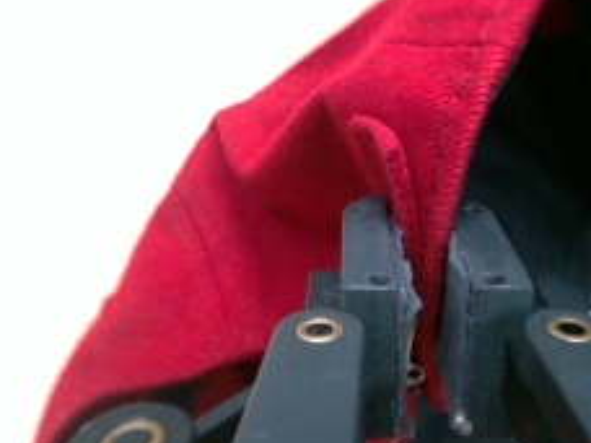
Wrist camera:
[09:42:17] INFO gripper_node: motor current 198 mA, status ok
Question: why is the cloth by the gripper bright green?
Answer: it isn't green, the cloth there is red.

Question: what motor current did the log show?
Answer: 198 mA

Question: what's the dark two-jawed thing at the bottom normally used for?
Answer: it's a gripper, used for grabbing and holding things.

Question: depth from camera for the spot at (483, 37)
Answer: roughly 8.4 cm

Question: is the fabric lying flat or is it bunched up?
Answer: it's bunched up, with folds and creases in it.

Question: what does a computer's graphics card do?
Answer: it handles the work of drawing images and video for the screen.

